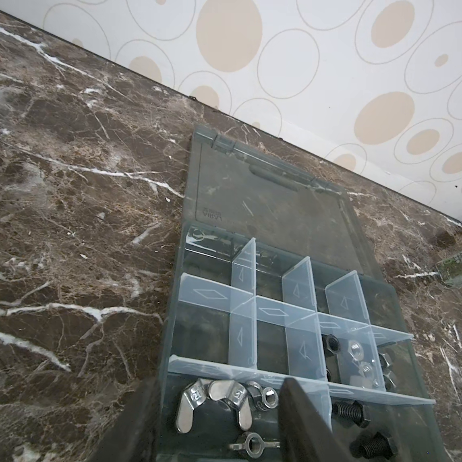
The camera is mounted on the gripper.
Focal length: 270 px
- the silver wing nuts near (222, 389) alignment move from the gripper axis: right: 0.005 metres, then down: 0.134 metres
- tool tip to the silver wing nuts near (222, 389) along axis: 0.101 metres
